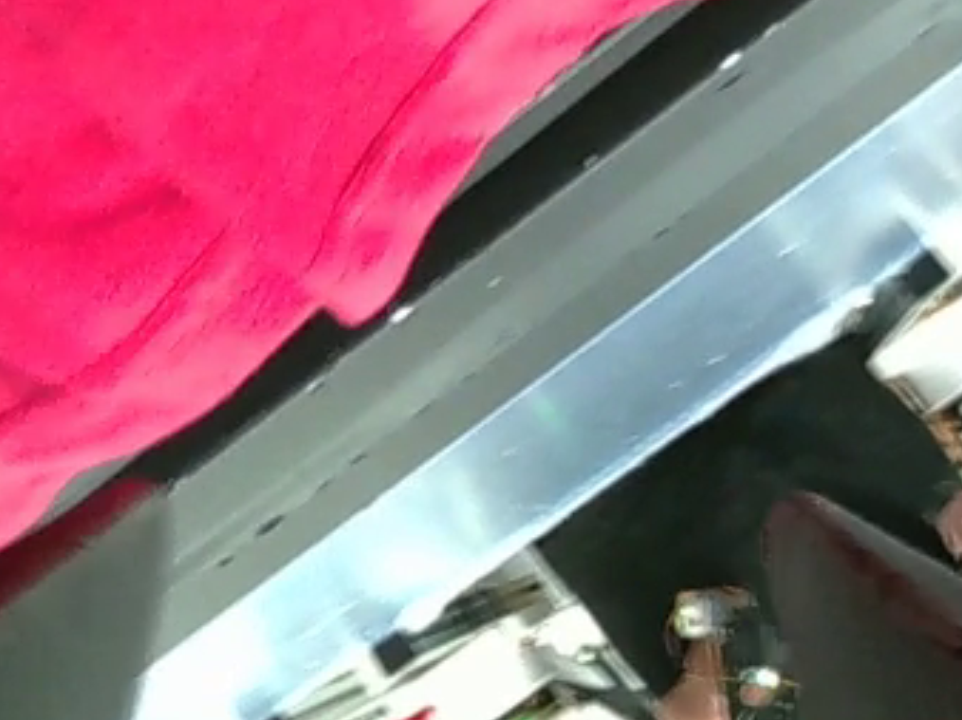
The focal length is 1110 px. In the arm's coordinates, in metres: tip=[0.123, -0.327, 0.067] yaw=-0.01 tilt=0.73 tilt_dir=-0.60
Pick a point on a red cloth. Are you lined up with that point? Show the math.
Red cloth: pixel (49, 32)
Going straight down, the gripper lands at: (253, 218)
Gap right in the picture ≈ -0.012 m
Gap up in the picture ≈ 0.064 m
Picture right, in the arm's axes = (cos(yaw), sin(yaw)) = (cos(-0.01), sin(-0.01)) = (1.000, -0.010)
Picture up, in the arm's axes = (-sin(yaw), cos(yaw)) = (0.010, 1.000)
Move = gap right * picture right + gap up * picture up = -0.012 * (1.000, -0.010) + 0.064 * (0.010, 1.000) = (-0.011, 0.064) m
New position = tip + move = (0.123, -0.327) + (-0.011, 0.064) = (0.112, -0.263) m
Distance to move = sqrt((-0.011)^2 + 0.064^2) = 0.065 m
Lined up (within 0.02 m)? 0.065 >= 0.02, so no
